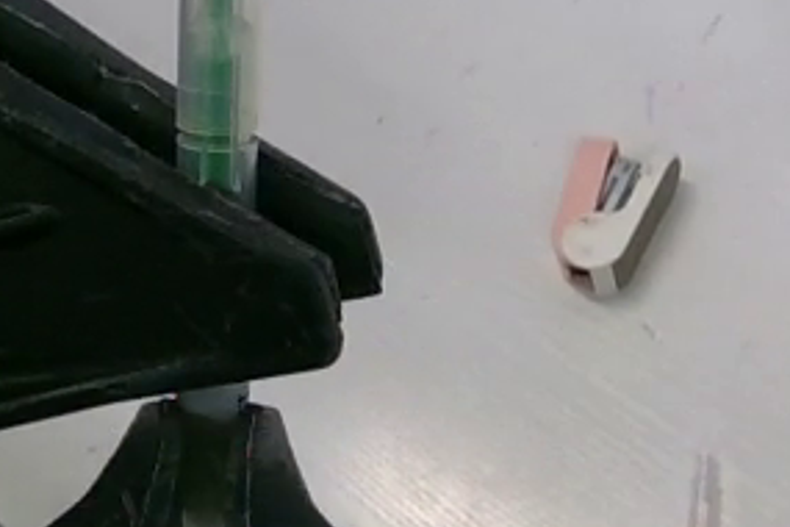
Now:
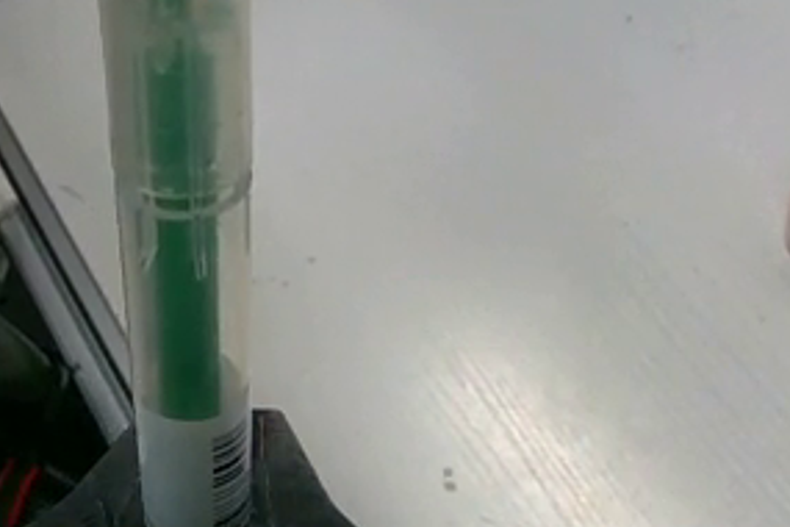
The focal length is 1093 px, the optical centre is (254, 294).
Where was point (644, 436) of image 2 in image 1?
[492, 481]
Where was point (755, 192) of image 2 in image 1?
[525, 240]
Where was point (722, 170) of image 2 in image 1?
[492, 229]
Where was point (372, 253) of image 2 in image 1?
hidden
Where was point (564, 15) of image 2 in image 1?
[323, 132]
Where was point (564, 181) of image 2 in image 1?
hidden
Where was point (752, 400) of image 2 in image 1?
[574, 421]
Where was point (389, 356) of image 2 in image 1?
hidden
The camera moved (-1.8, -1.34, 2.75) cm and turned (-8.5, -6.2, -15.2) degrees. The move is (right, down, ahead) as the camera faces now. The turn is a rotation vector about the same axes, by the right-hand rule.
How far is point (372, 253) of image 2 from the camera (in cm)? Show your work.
Match in image 1: hidden, so can't triangulate
Depth by eye ≈ 47.3 cm
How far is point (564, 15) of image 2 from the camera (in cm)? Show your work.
Match in image 1: (323, 132)
Lens distortion: small
Without the rotation = (323, 132) rotated by (8.5, 6.2, 15.2) degrees = (510, 1)
Shift in x = 510 − 564 = -54 px
Pixels from centre = 510 − 254 = 256 px
Depth = (focal length × move right − pixels from centre × move ahead) ÷ shift = (1093 × (-1.8) − 256 × 2.75) ÷ (-54) = (-1967.4 − 704) ÷ (-54) = -2671.4 ÷ (-54) = 49.5 cm
